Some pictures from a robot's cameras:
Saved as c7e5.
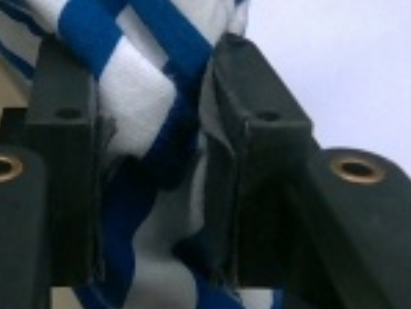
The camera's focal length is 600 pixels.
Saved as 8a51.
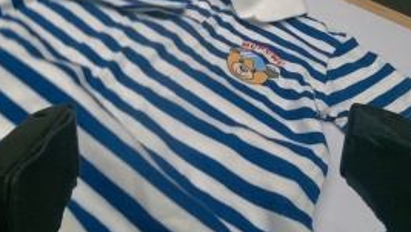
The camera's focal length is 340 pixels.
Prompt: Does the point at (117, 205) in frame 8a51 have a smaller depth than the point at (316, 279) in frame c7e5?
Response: no

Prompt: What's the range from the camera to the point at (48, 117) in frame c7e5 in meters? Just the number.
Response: 0.082

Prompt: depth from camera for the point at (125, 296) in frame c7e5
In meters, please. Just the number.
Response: 0.107

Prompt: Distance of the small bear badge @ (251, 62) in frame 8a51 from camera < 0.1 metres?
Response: no

